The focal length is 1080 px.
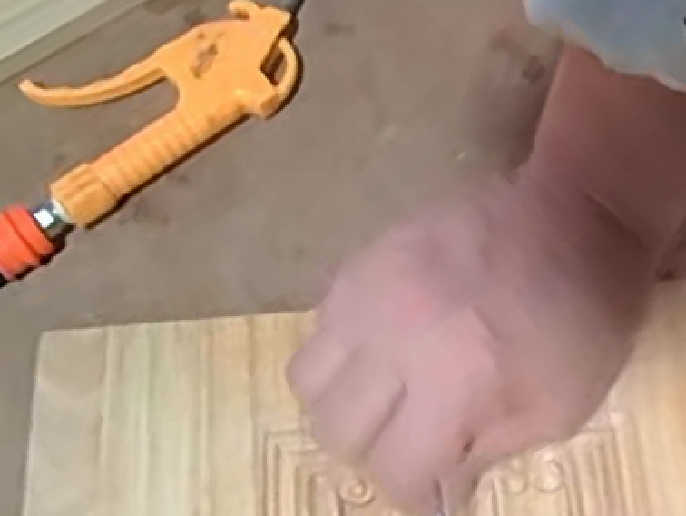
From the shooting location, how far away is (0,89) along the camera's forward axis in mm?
511

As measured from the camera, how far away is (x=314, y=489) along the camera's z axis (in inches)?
16.25

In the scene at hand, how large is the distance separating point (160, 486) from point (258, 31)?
0.21 m

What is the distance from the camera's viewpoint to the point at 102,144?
0.50 metres

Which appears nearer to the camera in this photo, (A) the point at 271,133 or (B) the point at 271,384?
(B) the point at 271,384

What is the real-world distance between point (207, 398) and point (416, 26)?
20.1 centimetres

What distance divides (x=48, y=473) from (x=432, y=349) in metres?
0.17

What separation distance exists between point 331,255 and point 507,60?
12.3 centimetres

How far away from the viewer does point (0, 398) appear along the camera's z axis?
1.481ft

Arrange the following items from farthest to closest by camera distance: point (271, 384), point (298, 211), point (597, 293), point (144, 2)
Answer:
point (144, 2), point (298, 211), point (271, 384), point (597, 293)

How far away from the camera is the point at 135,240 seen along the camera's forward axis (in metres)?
0.48

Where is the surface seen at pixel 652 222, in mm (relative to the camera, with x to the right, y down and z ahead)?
(103, -12, 356)

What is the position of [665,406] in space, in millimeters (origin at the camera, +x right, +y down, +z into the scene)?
(121, 56, 404)

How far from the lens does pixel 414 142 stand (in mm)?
481

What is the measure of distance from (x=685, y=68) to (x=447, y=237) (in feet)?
0.32

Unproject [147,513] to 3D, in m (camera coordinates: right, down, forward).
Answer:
(-0.073, 0.096, 0.416)

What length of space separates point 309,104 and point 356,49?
0.118 feet

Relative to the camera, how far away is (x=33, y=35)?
512 mm

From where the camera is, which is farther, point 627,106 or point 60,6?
point 60,6

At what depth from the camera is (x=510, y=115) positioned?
0.48 m

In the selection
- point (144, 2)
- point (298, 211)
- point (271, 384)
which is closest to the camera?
point (271, 384)

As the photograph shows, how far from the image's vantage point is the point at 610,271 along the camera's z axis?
349mm
